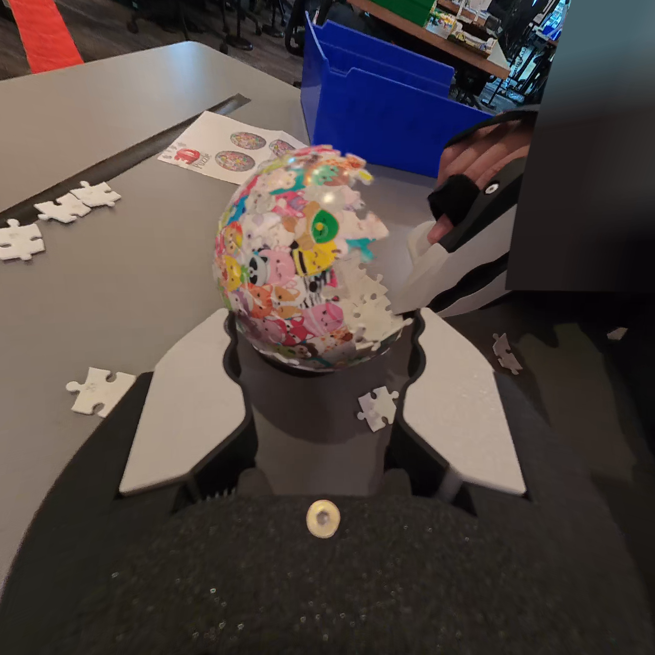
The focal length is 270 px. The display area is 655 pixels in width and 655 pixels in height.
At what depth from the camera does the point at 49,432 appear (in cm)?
14.9

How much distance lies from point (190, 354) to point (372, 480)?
14.7 cm

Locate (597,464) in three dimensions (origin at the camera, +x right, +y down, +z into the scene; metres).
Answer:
(0.232, 0.117, 0.236)

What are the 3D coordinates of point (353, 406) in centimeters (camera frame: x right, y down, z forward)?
(1.9, 5.9, 20.4)

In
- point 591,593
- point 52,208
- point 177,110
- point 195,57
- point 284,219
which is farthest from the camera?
point 195,57

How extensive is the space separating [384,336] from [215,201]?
245mm

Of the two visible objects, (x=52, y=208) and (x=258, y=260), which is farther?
(x=52, y=208)

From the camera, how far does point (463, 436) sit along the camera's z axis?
68 millimetres

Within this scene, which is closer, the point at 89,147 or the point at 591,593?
the point at 591,593

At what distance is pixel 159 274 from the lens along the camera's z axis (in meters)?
0.22

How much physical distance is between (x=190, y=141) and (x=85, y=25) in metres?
2.79

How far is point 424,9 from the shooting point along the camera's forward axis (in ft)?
3.66

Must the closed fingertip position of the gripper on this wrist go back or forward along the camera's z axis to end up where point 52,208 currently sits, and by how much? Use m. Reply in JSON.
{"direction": "forward", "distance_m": 0.078}

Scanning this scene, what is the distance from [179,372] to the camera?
86mm

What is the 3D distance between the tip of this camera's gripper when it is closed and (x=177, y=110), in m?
0.40

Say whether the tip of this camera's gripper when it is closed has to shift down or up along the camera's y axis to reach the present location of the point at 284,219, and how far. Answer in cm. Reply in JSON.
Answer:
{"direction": "up", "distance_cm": 3.5}

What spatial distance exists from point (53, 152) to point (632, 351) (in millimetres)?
639

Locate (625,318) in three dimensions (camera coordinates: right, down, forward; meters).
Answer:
(0.361, -0.011, 0.333)

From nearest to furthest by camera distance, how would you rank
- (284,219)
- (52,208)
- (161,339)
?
(284,219), (161,339), (52,208)

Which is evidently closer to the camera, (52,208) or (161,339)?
(161,339)

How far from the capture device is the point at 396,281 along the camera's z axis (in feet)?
0.96

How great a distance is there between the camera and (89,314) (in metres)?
0.19

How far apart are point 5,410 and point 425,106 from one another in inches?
19.76

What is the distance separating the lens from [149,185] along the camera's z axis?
27.2 cm

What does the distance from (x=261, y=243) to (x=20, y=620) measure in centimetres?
11.0

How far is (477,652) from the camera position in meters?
0.04

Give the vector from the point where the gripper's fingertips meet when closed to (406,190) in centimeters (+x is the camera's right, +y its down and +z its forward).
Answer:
(12.0, -19.8, 27.2)
